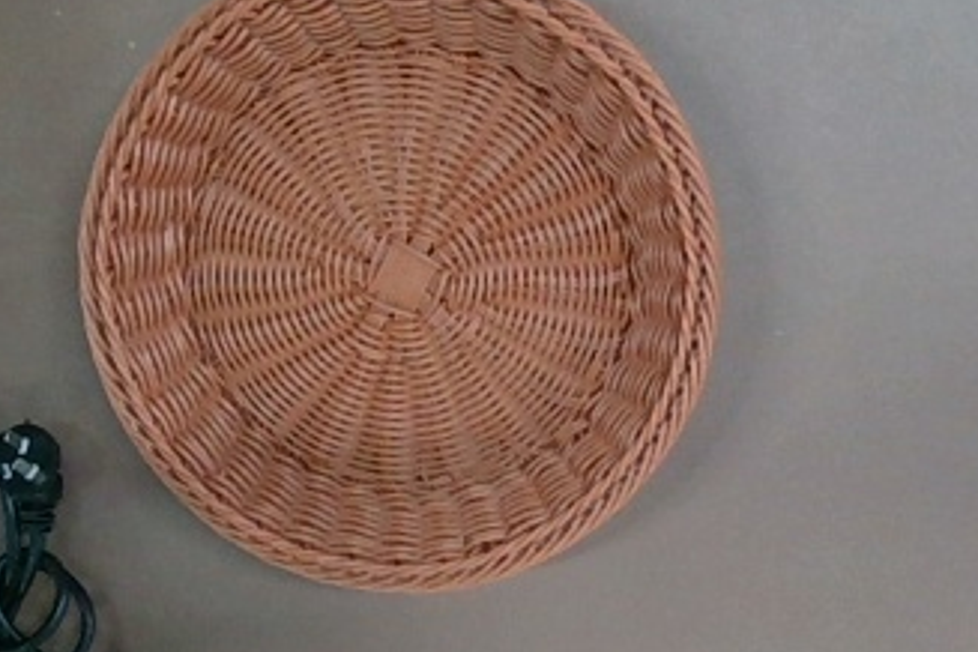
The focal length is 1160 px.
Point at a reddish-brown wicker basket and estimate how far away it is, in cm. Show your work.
Location: (402, 237)
Opposite edges: (82, 269), (716, 269)
Apparent size = 716 − 82 = 634 px
True size ≈ 28.9 cm
Distance from the camera = focal length × true size / apparent size = 1160 × 28.9 / 634 = 52.9 cm
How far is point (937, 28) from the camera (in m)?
0.547
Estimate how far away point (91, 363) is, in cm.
59.5
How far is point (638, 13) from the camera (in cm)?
54.9
